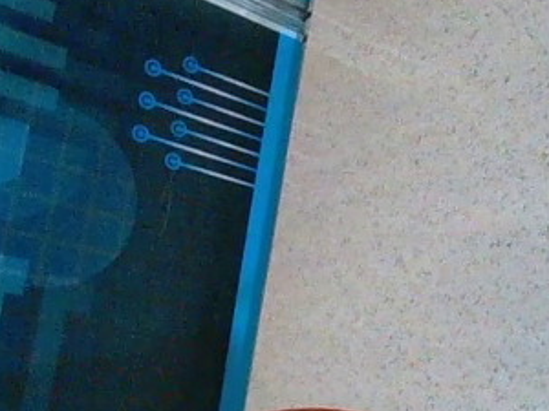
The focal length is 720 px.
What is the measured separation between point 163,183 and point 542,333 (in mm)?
485

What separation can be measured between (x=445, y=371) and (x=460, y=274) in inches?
2.58

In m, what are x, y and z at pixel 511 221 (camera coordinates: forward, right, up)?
(0.441, 0.149, -0.010)

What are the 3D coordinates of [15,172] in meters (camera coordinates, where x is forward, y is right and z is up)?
(0.716, -0.243, 0.029)

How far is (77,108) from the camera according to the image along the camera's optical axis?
0.76m

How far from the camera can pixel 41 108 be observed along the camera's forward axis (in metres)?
0.74

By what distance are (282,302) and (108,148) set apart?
0.798 feet

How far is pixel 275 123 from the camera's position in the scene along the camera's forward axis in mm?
841

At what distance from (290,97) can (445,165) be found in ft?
1.13

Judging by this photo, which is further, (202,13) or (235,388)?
(202,13)

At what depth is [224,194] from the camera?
816 millimetres

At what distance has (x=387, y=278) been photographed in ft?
1.77

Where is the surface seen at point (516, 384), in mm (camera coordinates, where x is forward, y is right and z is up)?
(397, 141, -104)

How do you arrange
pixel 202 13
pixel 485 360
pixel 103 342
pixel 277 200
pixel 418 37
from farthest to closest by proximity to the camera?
pixel 202 13
pixel 277 200
pixel 103 342
pixel 418 37
pixel 485 360

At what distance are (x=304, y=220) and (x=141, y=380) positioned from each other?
0.784 feet

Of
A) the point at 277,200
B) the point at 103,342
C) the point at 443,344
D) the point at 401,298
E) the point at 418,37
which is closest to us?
the point at 443,344

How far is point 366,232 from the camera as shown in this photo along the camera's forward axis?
585 millimetres

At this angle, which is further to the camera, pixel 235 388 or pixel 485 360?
pixel 235 388

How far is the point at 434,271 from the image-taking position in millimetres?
494

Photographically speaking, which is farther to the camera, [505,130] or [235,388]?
[235,388]

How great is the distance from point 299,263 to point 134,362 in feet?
0.68

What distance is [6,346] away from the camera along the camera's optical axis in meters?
0.68

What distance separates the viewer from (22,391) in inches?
26.80
